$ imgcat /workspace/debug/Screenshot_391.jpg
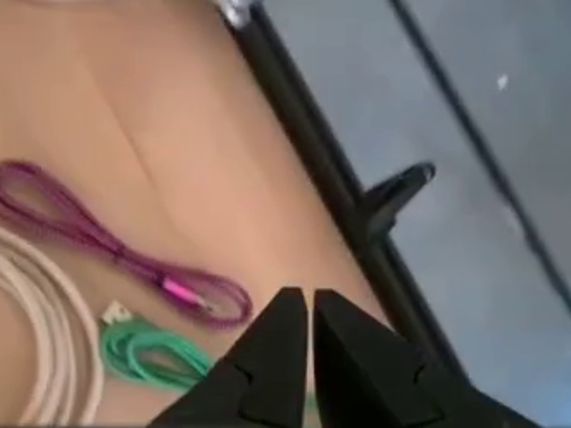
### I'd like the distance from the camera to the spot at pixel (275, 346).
3 inches.

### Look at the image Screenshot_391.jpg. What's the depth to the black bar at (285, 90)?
14 inches.

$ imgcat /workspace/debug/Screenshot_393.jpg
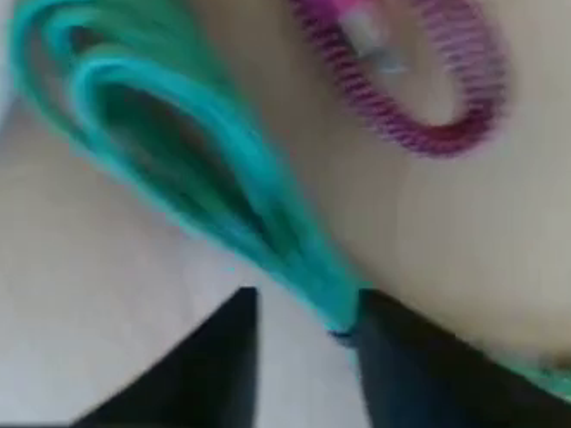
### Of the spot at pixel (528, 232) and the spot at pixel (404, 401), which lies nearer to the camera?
The spot at pixel (404, 401).

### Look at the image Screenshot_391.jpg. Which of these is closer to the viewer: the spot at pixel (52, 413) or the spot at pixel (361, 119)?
The spot at pixel (52, 413).

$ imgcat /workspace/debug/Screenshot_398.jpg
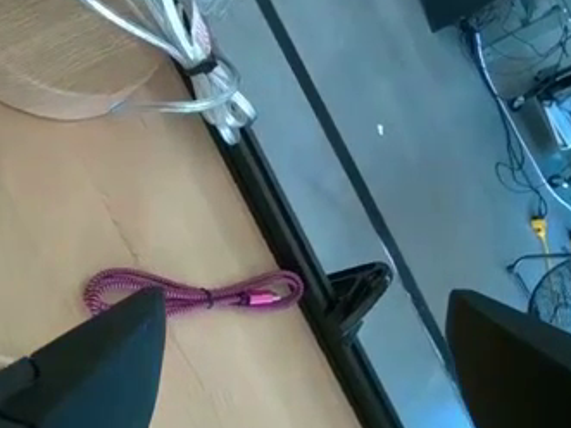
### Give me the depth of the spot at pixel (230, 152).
15 inches.

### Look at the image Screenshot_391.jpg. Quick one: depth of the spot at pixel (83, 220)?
11 inches.

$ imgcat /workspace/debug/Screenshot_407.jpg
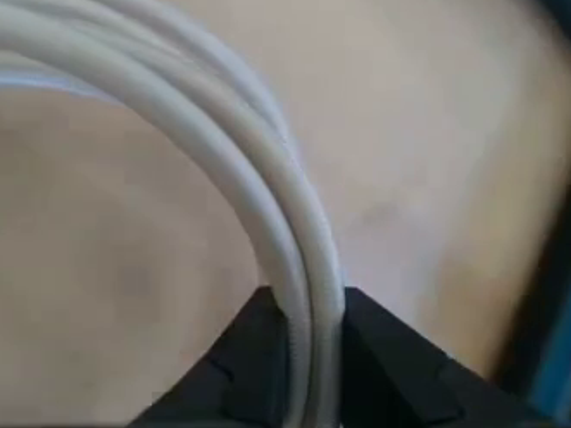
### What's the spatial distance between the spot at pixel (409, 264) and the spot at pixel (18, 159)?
5 inches.

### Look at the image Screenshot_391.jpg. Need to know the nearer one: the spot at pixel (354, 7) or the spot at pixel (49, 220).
The spot at pixel (49, 220).

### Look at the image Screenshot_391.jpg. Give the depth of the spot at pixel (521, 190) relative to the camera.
73 inches.

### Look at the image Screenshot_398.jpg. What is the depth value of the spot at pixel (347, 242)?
71 inches.

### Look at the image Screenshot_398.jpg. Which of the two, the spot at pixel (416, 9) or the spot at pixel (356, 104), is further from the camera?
The spot at pixel (416, 9).

